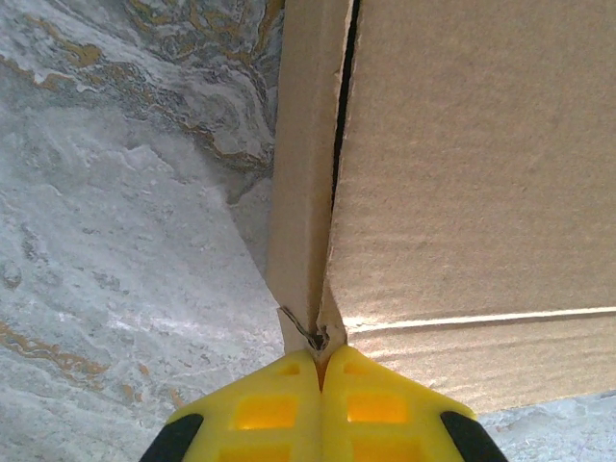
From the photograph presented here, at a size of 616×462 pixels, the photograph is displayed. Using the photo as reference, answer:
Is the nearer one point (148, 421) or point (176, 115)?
point (176, 115)

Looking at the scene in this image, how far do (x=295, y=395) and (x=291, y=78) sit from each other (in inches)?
2.96

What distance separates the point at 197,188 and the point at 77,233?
3.5 centimetres

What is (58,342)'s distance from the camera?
0.111m

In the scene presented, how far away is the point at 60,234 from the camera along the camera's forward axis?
0.337 feet

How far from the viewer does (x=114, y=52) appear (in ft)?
0.309

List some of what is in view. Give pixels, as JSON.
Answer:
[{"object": "broad top panel", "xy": [472, 164]}]

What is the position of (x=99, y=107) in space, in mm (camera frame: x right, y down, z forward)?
(-55, -32, 97)

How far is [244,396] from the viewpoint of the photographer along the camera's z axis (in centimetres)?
7.0

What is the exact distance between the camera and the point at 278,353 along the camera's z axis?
0.137m

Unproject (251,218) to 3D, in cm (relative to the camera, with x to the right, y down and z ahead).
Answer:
(-1.9, -0.4, 11.8)

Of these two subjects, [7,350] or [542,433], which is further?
[542,433]

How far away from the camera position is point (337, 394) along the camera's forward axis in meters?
0.069

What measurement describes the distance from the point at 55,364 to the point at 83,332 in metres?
0.013

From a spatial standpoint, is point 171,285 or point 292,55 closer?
point 292,55

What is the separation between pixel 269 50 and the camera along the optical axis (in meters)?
0.105

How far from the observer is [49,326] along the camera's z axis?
10.9 cm

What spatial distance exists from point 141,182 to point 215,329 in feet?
0.175
